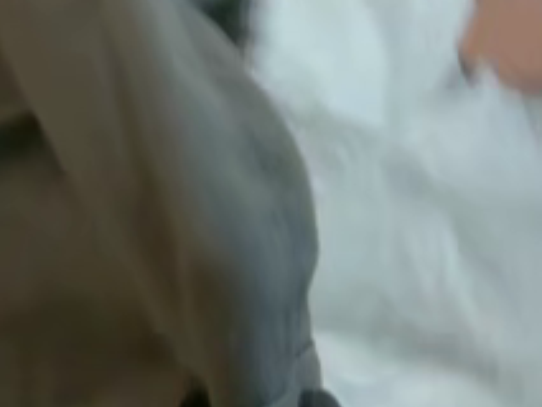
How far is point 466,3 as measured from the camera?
1.358 feet

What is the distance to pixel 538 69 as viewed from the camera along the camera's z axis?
1.553ft

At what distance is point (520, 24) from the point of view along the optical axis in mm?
458

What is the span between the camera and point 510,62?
17.73 inches

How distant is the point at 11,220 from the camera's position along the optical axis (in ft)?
0.67
